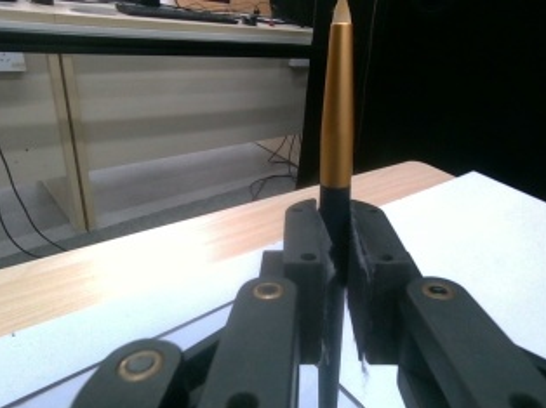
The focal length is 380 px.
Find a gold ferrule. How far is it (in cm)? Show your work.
Position in the image: (338, 118)
Endpoints: (334, 187), (343, 24)
Span in pixels = sqrt((343 - 334)^2 + (187 - 24)^2) = 163 px
Actual span ≈ 4.0 cm
Distance = focal length * actual span / span in pixels = 380 * 4.0 / 163 = 9.3 cm
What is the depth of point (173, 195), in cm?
173.1
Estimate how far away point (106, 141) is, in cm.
133.7
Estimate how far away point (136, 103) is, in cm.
134.6
